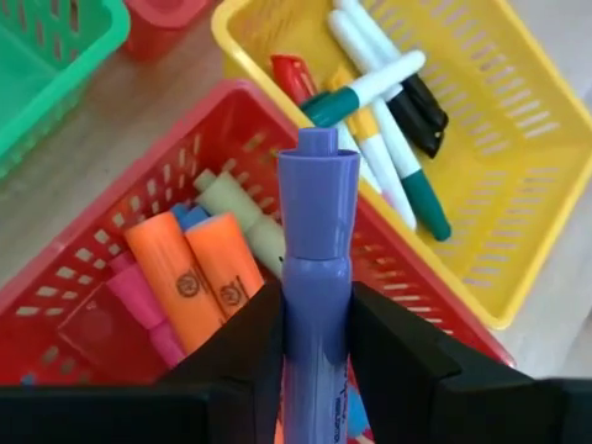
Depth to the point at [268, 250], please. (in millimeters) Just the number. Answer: 159
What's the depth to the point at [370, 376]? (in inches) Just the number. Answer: 3.4
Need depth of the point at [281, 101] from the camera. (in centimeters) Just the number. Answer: 12.2
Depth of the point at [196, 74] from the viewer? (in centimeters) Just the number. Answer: 16.9
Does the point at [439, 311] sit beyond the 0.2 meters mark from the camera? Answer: Nope.
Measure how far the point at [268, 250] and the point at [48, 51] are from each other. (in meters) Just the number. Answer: 0.108
